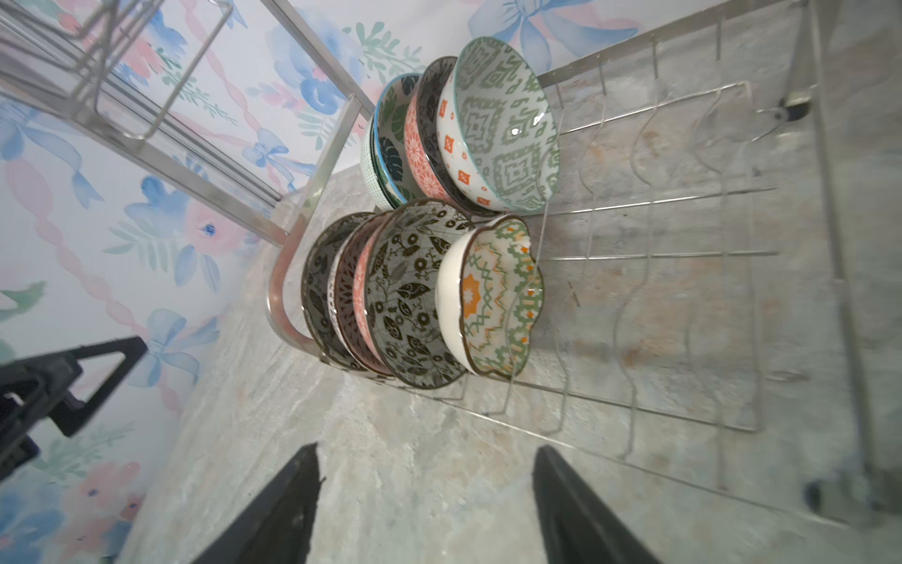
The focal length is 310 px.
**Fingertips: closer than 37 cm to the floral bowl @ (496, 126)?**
Yes

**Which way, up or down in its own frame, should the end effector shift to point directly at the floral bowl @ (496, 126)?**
Up

